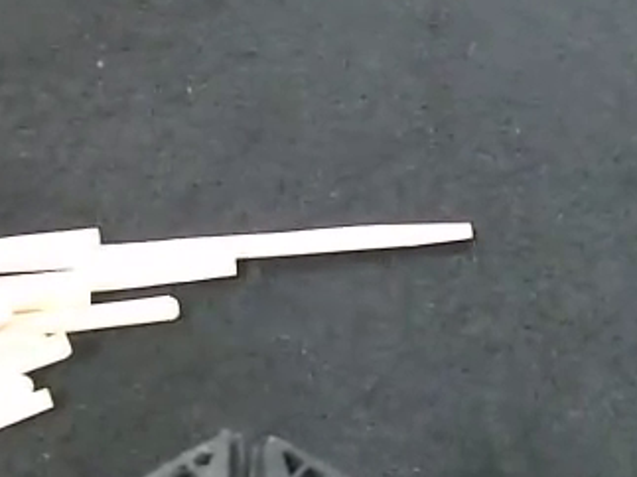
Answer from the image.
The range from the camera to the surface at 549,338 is twenty centimetres.
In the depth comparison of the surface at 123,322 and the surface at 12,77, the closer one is the surface at 123,322.
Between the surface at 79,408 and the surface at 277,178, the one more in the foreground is the surface at 79,408.
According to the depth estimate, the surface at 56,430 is nineteen centimetres from the camera.
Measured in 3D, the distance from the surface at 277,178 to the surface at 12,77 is eight centimetres.
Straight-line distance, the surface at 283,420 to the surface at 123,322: four centimetres.
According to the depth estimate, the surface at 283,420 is nineteen centimetres from the camera.
